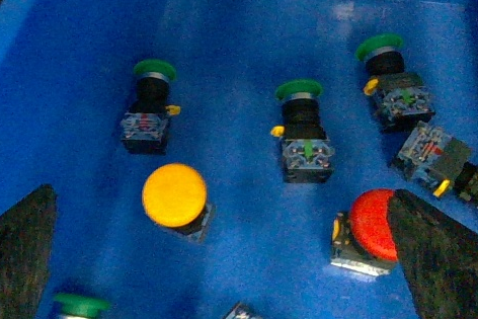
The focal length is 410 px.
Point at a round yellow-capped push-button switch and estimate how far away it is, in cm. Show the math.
Pixel: (173, 196)
Edge pixels: (151, 218), (197, 172)
Size in the image = sqrt((197 - 151)^2 + (218 - 172)^2) = 65 px
Actual size ≈ 3.9 cm
Depth = focal length * actual size / size in the image = 410 * 3.9 / 65 = 24.6 cm
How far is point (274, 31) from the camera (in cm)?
39.5
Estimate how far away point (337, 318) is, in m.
0.253
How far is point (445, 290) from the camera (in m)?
0.081
